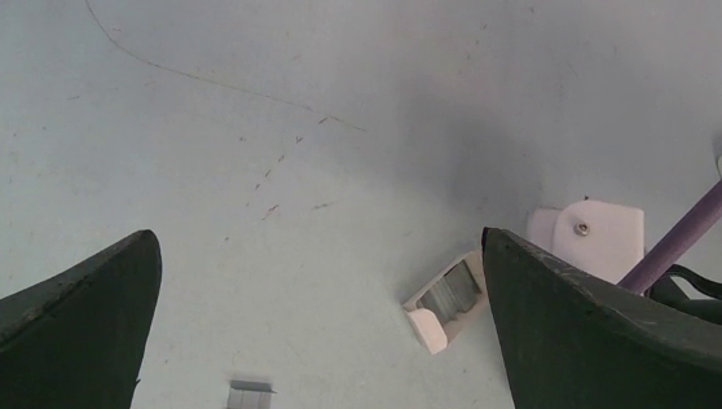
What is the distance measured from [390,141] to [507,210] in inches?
4.08

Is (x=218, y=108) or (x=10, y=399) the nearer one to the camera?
(x=10, y=399)

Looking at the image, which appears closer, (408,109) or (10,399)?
(10,399)

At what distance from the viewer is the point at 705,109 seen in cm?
55.4

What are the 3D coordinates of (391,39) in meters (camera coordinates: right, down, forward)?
(0.018, -0.102, 0.341)

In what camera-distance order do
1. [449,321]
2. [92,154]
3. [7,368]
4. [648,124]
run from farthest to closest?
1. [648,124]
2. [449,321]
3. [92,154]
4. [7,368]

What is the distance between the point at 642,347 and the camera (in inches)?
3.11

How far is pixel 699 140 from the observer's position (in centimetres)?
53.8

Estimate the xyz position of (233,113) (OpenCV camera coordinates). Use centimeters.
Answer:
(-6.5, -4.6, 27.7)

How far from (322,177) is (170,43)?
10.5cm

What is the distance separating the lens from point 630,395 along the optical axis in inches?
3.24

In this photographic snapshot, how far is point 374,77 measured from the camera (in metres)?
0.330

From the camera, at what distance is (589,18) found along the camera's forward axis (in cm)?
46.2

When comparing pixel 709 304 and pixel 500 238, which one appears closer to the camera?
pixel 500 238

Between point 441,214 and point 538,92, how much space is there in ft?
0.449

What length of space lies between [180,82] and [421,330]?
0.600ft

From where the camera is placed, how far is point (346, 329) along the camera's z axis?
301mm

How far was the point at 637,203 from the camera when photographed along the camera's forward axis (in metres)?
0.467

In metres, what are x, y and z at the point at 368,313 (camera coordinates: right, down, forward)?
(0.003, 0.060, 0.311)

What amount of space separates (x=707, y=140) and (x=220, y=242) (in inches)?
19.40

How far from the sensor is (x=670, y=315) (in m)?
0.094

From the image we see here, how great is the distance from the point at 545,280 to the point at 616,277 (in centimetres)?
12.6

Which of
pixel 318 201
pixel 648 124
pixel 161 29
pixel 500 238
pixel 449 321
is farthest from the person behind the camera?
pixel 648 124
